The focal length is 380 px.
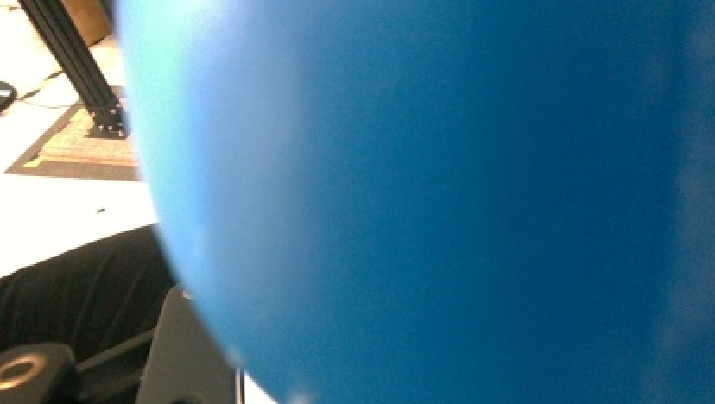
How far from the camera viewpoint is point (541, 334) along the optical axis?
0.048 m

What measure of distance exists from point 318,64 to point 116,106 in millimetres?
1698

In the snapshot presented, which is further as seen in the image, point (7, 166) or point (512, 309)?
point (7, 166)

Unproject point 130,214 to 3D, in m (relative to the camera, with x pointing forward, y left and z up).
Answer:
(1.195, 0.730, -0.042)

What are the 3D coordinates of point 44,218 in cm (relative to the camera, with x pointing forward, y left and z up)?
(117.6, 99.6, -5.2)

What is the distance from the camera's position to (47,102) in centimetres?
153.4

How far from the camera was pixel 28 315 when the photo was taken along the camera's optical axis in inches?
13.75

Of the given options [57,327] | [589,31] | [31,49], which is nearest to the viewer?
[589,31]

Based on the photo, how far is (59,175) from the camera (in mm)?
1290

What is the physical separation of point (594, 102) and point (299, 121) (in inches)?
1.40

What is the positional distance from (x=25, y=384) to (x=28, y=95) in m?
2.067

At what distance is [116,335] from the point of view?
0.344 metres

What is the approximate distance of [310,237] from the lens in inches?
2.11

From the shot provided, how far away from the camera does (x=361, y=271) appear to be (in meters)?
0.052

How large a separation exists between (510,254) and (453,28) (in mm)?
28

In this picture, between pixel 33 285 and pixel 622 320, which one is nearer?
pixel 622 320

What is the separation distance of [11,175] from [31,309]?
1.312m

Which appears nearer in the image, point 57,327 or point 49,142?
point 57,327

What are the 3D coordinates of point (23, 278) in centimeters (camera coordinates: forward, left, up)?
(36.9, 33.2, -7.6)

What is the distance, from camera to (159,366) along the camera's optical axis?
0.210 ft

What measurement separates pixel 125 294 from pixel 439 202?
41.1 cm

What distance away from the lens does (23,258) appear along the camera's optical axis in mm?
1092

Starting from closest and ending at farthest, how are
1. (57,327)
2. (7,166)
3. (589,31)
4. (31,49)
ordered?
(589,31) → (57,327) → (7,166) → (31,49)
